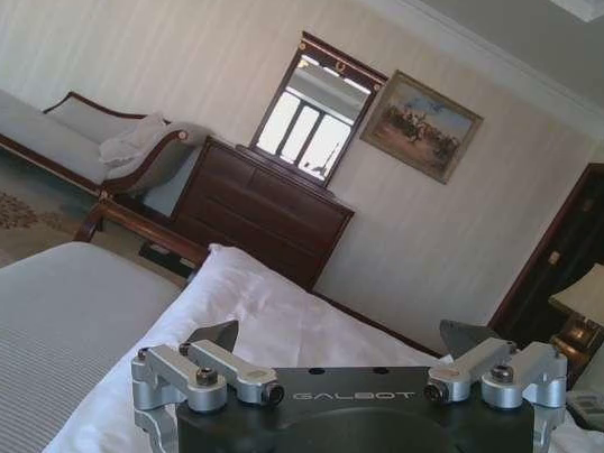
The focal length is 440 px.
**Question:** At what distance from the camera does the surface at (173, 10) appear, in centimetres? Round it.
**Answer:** 336

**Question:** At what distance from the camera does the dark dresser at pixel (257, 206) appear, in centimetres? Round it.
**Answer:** 312

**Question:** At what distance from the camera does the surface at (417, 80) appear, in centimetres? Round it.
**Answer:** 341

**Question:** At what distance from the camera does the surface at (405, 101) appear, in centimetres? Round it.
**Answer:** 344

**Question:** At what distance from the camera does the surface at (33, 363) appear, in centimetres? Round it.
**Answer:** 93

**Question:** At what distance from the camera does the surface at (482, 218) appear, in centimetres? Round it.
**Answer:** 359

